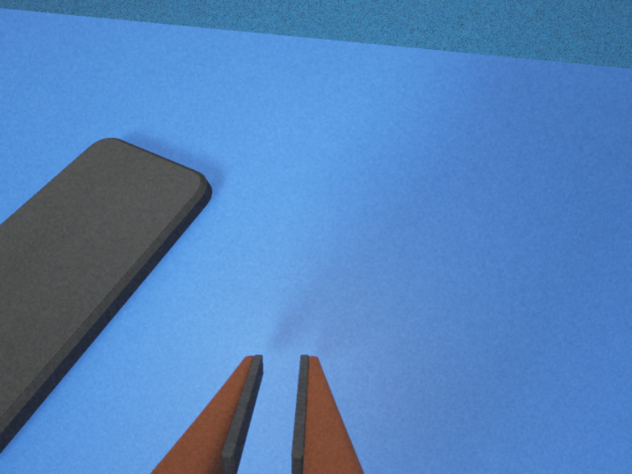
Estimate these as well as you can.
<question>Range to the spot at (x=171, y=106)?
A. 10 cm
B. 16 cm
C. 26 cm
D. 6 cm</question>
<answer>B</answer>
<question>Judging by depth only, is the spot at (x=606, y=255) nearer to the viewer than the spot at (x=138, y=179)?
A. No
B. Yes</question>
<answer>B</answer>
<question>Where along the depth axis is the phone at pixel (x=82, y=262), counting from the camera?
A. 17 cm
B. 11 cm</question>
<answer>B</answer>
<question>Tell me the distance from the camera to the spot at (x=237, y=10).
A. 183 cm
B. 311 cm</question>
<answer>A</answer>
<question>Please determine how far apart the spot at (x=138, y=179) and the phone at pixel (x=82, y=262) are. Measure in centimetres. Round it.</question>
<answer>4 cm</answer>
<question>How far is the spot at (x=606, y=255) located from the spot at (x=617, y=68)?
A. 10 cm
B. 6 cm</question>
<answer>A</answer>
